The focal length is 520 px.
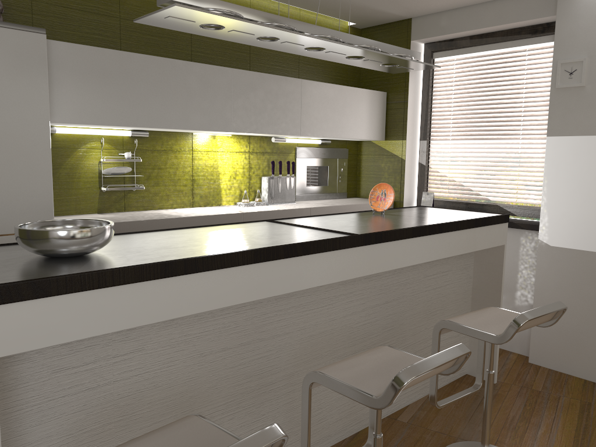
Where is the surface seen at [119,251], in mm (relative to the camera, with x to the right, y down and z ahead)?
(-640, 99, 1847)

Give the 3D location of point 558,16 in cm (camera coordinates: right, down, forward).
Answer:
(175, -140, 347)

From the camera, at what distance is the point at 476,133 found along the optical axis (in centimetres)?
430

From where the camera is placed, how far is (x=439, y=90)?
451 centimetres

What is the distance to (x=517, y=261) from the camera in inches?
154

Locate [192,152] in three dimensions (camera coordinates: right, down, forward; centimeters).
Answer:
(-76, -52, 376)

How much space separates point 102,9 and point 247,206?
1631mm

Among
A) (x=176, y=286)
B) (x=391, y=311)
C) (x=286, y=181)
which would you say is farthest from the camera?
(x=286, y=181)

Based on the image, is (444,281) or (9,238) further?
(444,281)

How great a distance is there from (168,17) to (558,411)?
300 centimetres

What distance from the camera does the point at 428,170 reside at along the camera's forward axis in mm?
4658

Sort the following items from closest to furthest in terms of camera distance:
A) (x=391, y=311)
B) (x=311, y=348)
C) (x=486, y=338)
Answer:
(x=486, y=338)
(x=311, y=348)
(x=391, y=311)

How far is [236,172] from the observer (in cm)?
403

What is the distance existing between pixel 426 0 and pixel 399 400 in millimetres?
2902

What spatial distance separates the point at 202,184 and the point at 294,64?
133cm

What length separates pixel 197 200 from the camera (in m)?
3.82

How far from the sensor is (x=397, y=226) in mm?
2635

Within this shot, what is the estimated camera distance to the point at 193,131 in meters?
3.50

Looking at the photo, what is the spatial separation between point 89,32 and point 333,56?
1592 mm

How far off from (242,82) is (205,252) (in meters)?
2.05

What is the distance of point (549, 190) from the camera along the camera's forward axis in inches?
142

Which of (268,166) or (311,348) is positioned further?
(268,166)
